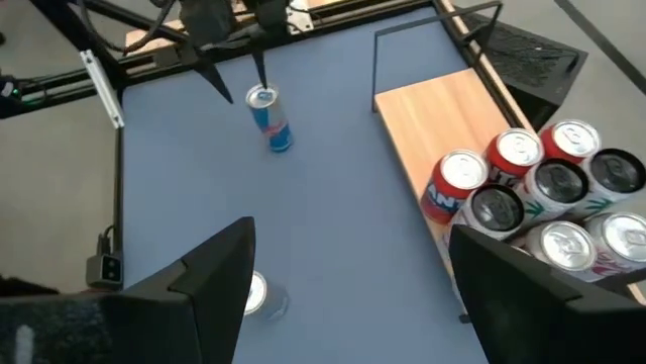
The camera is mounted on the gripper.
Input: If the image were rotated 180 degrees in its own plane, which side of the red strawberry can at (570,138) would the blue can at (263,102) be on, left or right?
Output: right
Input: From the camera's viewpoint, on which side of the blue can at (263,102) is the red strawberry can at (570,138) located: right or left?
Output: right
